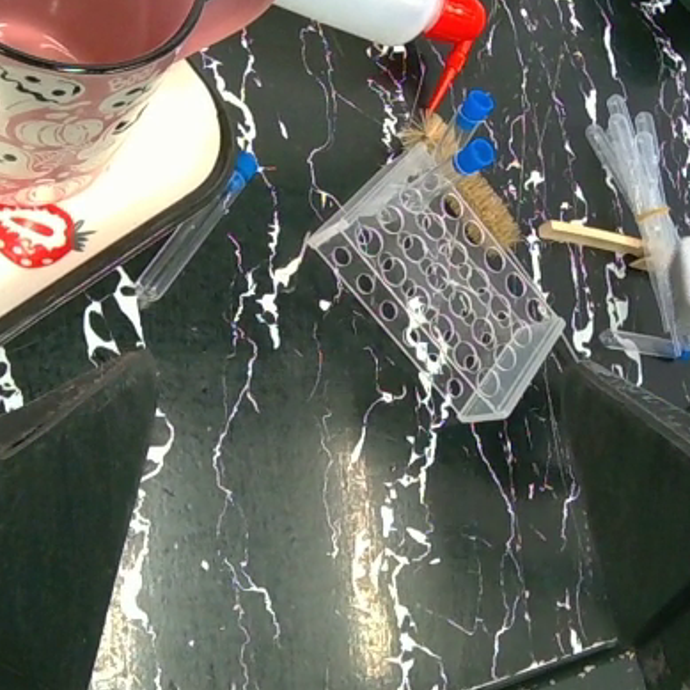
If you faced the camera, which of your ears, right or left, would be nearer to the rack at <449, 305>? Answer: left
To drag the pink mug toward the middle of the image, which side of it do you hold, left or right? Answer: right
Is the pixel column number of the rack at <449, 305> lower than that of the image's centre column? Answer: no
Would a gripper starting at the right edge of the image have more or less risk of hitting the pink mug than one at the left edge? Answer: less
